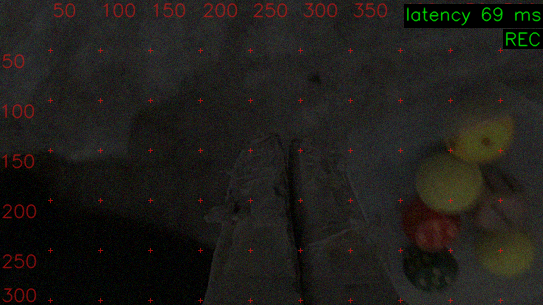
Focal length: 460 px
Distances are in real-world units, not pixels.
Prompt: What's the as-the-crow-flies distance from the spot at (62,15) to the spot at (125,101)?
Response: I'd say 4.0 inches.

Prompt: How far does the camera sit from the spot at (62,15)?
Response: That's 17.2 inches.

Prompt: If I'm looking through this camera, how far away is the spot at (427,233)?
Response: Looks like 20.5 inches.

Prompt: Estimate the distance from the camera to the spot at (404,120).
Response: It's roughly 19.5 inches from the lens.

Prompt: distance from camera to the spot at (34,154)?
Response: Roughly 20.3 inches.

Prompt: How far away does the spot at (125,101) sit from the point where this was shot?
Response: Somewhere near 19.0 inches.

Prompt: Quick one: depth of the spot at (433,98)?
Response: 19.0 inches.

